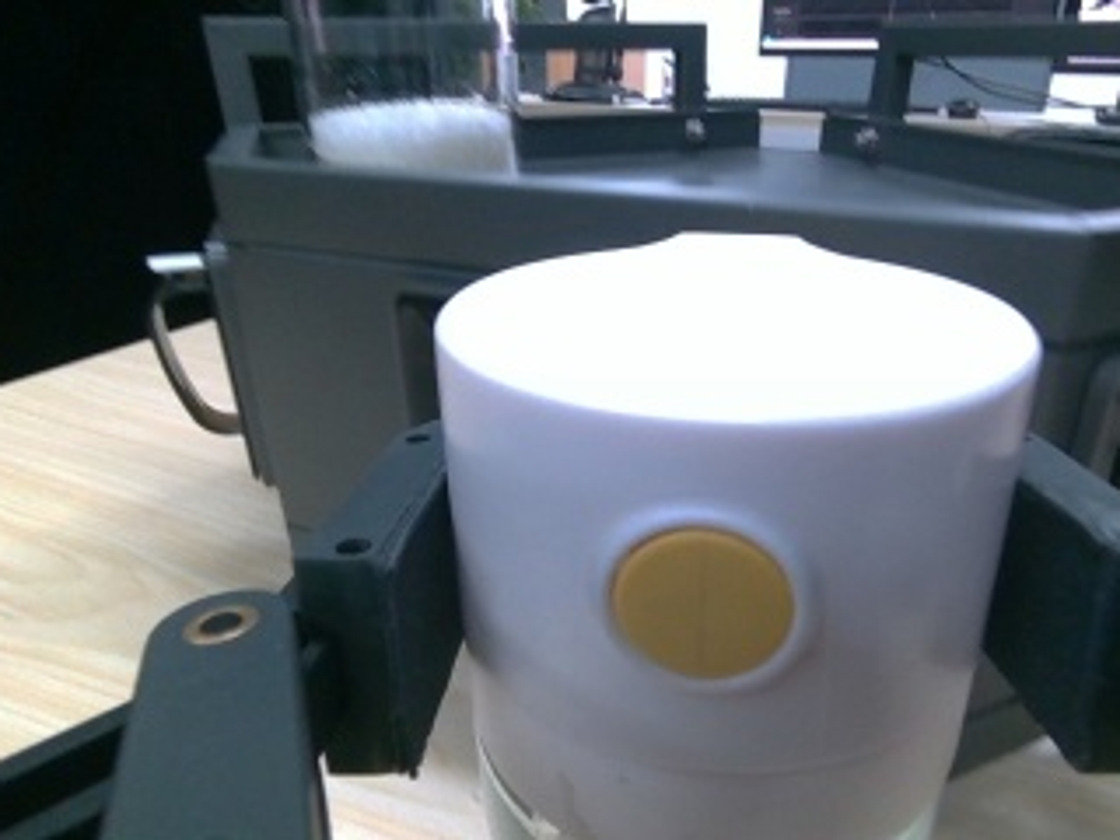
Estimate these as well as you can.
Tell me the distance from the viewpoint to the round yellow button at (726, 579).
Looks like 6.0 cm.
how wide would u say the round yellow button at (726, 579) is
1.5 cm
